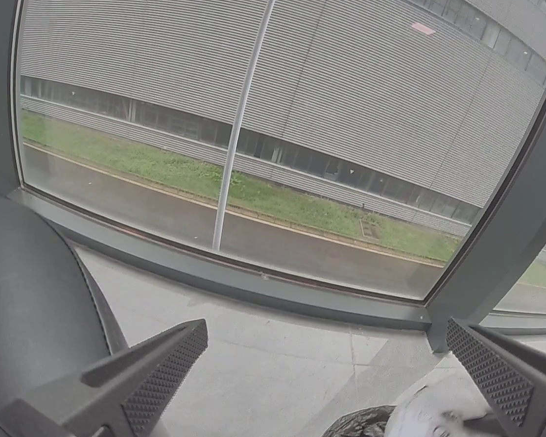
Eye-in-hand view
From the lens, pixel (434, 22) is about 343 mm away.
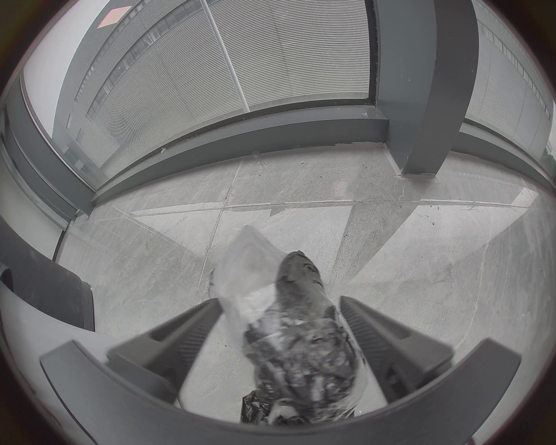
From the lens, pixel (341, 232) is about 152 mm away.
